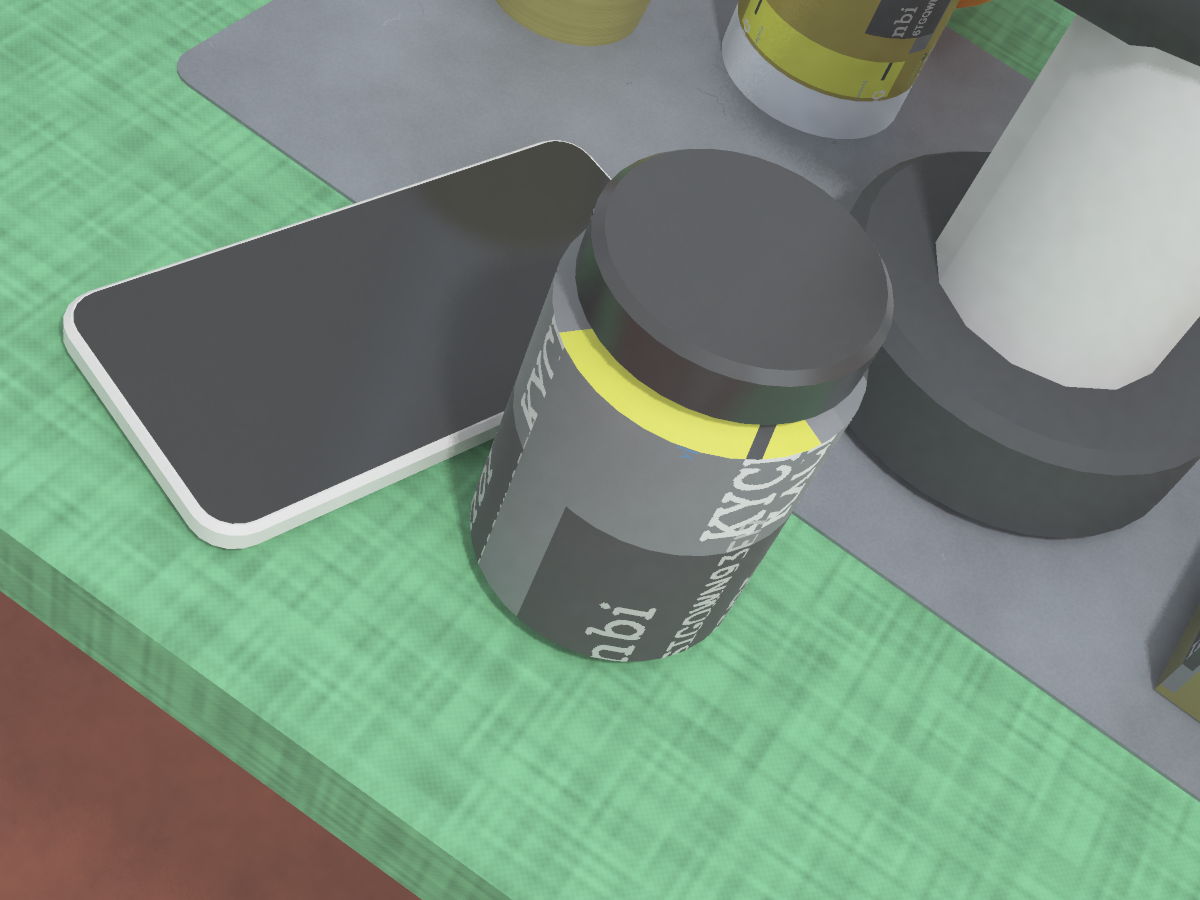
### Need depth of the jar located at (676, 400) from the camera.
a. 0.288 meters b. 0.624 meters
a. 0.288 meters

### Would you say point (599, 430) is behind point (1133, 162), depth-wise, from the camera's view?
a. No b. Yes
a. No

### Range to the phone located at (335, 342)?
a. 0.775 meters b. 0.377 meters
b. 0.377 meters

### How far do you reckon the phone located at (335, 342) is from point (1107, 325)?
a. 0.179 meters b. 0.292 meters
a. 0.179 meters

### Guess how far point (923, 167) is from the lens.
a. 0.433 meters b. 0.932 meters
a. 0.433 meters

